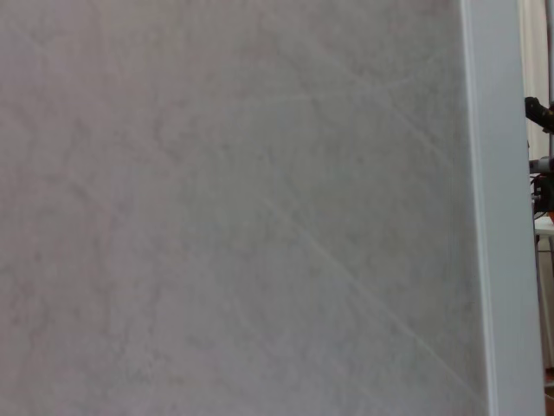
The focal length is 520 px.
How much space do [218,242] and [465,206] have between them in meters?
0.26

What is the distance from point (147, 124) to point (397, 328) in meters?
0.33

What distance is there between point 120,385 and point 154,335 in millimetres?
55

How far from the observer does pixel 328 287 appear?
1.750 ft

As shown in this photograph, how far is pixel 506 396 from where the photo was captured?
0.56 m

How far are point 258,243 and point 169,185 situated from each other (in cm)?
10.4

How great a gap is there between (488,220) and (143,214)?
347 mm

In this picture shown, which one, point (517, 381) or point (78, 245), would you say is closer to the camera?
point (78, 245)

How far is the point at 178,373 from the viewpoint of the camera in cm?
51.5

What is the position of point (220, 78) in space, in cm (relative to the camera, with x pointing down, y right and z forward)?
(-12.7, -6.1, 51.1)

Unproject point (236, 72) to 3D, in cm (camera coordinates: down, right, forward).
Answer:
(-13.4, -4.5, 51.3)

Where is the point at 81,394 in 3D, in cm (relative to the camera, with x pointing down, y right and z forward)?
(17.5, -19.0, 50.1)

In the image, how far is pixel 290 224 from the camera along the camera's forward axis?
525mm

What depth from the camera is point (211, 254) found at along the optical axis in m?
0.52

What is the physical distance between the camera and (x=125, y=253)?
1.654ft

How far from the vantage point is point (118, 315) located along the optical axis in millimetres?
505

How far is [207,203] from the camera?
1.685ft

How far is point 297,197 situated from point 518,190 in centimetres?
22.9

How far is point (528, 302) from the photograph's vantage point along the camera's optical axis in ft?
1.81
